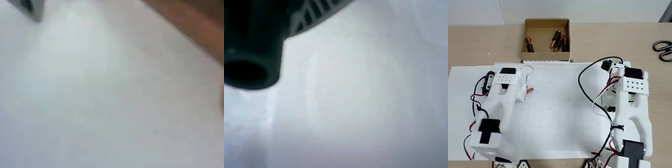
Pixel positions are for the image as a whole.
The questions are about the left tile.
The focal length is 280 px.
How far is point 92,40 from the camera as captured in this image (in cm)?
11.9

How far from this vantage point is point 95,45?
0.120 metres

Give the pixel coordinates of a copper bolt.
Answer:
(182,3)

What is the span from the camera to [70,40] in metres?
0.120

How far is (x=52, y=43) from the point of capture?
4.77 inches

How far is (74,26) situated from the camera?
0.382 ft
